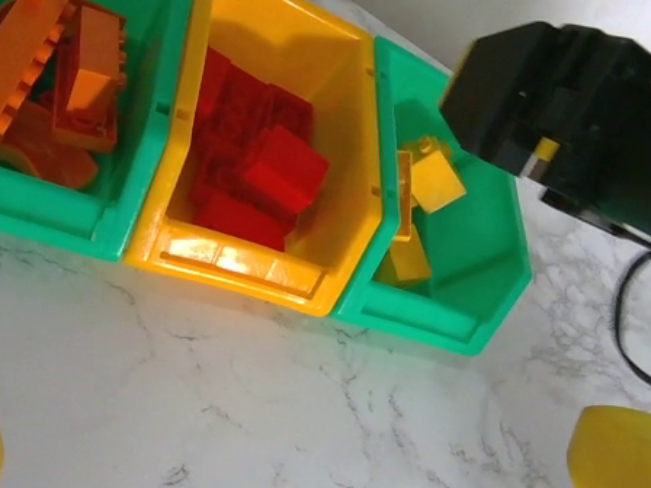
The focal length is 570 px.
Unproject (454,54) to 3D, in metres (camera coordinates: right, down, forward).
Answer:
(0.128, -0.190, 0.583)

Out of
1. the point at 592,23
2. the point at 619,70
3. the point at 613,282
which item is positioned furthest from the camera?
the point at 613,282

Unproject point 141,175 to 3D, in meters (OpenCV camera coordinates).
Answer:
(-0.084, -0.031, 0.253)

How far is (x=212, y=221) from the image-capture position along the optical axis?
0.309 m

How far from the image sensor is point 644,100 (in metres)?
0.234

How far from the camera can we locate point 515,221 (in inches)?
15.11

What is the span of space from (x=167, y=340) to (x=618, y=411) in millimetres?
247

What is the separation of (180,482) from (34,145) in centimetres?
18.4

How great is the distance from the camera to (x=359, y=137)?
1.103 feet

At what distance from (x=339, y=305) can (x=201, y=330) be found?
0.260ft

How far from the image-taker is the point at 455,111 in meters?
0.272

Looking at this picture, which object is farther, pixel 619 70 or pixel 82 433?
pixel 82 433

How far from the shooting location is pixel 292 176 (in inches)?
12.46

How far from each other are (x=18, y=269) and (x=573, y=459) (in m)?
0.258

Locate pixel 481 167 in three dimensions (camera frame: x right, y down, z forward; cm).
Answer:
(11.2, -5.5, 42.2)

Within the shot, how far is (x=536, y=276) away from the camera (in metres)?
0.516

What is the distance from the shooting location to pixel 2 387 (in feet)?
0.799

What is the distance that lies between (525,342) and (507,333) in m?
0.020

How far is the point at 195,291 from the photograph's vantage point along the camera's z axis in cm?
31.9

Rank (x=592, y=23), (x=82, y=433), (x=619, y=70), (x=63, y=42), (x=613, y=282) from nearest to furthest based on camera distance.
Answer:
(x=619, y=70)
(x=82, y=433)
(x=63, y=42)
(x=592, y=23)
(x=613, y=282)

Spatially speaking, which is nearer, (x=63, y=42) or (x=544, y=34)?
(x=544, y=34)

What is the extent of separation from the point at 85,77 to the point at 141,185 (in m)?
0.061
